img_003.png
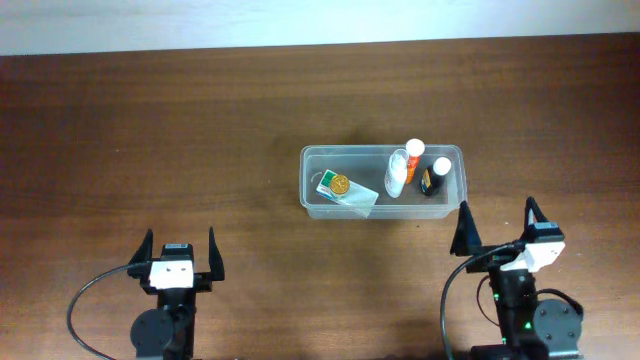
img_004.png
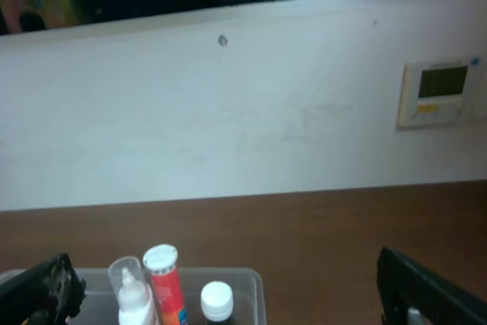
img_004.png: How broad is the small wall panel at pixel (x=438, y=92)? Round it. 5 inches
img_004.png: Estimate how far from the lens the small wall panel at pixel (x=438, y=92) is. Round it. 22 inches
